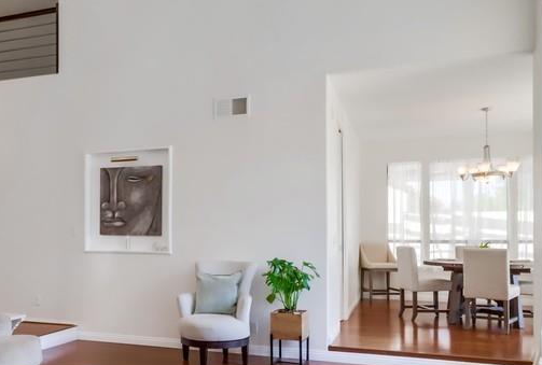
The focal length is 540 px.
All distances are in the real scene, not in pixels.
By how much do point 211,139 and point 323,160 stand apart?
44.6 inches

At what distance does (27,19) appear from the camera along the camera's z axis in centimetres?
751

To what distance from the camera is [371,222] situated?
9.46 meters

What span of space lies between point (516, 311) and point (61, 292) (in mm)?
5370

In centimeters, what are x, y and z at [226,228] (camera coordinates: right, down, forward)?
(-45, 47, 529)

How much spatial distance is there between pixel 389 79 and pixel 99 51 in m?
3.02

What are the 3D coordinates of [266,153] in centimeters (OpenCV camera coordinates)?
(-7, -26, 526)

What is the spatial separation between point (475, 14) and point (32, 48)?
17.3ft

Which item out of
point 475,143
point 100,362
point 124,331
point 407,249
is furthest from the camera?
point 475,143

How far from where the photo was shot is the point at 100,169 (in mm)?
5771

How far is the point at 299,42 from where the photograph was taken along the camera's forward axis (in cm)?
529

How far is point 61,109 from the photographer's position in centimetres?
591

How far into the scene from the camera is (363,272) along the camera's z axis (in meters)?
9.08

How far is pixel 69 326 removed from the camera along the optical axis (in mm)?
5507

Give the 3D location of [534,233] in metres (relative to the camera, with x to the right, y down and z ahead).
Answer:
(2.12, 0.44, 4.79)

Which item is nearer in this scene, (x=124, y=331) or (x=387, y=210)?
(x=124, y=331)

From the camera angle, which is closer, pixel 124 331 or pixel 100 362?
pixel 100 362

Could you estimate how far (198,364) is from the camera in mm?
4708

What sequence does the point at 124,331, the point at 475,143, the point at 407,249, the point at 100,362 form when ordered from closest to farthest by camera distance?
the point at 100,362, the point at 124,331, the point at 407,249, the point at 475,143

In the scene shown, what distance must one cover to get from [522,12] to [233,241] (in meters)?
3.07

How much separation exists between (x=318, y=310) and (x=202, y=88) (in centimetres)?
245

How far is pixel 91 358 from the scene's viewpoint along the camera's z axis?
475cm
